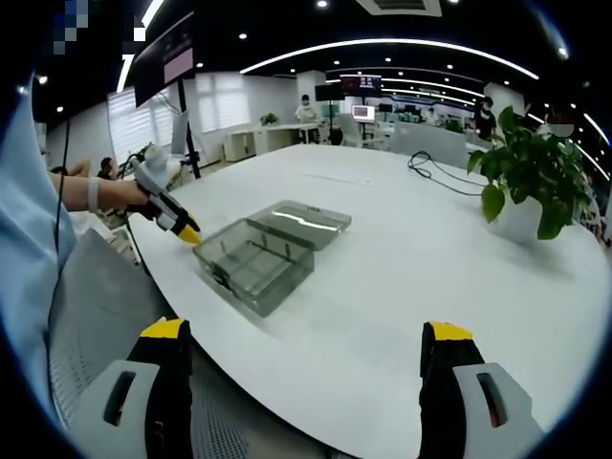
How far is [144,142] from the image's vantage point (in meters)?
3.039

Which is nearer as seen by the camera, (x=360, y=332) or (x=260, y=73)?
(x=360, y=332)

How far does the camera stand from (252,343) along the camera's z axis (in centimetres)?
19.9

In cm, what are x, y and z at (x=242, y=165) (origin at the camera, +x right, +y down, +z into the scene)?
(-31.6, -33.4, 91.8)

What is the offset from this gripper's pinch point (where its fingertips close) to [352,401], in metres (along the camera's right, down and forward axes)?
(0.039, 0.095, 0.012)

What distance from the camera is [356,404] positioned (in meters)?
0.135

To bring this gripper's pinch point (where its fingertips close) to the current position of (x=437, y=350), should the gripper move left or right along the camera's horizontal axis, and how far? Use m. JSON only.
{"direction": "right", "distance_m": 0.058}

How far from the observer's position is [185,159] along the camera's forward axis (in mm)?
784

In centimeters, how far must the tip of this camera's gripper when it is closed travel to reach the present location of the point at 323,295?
13.2

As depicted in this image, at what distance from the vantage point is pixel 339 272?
289 millimetres

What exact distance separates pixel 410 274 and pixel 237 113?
5.611 meters

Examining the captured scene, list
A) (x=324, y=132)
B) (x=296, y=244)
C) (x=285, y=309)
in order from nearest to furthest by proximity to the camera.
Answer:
(x=285, y=309) → (x=296, y=244) → (x=324, y=132)

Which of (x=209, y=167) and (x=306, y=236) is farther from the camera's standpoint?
(x=209, y=167)

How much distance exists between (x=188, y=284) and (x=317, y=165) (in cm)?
66.7

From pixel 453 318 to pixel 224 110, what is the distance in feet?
18.310

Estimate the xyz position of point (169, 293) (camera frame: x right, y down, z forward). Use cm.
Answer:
(-22.1, 9.5, 26.2)

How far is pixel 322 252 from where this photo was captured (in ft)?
1.087

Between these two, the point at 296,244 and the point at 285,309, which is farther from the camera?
the point at 296,244

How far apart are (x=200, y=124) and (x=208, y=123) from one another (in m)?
0.230

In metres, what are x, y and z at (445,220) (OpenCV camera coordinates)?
(0.319, -0.032, 0.388)

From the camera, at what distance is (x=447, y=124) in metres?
2.092

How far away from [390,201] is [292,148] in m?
0.899

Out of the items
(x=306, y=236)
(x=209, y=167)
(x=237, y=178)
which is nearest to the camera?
(x=306, y=236)

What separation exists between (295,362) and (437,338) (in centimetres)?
15.2

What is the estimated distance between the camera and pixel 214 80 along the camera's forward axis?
3584mm

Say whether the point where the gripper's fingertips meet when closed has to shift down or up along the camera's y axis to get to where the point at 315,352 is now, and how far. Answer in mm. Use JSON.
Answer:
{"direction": "down", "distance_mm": 64}

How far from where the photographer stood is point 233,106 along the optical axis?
4.268 metres
